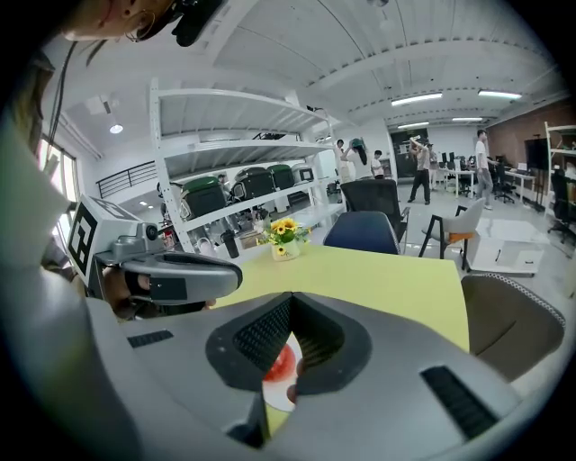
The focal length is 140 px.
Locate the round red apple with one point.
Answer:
(282, 364)

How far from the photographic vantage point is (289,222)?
573mm

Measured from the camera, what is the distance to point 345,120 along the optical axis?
132.62 inches

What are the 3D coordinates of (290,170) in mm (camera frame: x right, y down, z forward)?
(-10, -585, 1354)

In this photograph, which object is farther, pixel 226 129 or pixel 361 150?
pixel 361 150

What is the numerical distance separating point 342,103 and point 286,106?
300.1 cm

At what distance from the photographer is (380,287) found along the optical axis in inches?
12.57

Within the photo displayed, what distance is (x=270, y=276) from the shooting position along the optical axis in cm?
50.2

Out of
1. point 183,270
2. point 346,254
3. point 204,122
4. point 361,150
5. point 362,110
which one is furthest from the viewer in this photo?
point 362,110

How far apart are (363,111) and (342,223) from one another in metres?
4.701

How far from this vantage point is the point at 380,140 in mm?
3934

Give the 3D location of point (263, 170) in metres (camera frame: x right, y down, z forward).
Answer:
(-0.234, -0.472, 1.080)

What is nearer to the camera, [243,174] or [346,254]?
[346,254]

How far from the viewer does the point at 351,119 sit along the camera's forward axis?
11.812 feet

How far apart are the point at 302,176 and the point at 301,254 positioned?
1.158 meters

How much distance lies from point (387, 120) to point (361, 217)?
611.7cm

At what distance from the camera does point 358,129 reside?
4.152 metres

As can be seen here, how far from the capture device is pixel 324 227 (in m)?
2.486
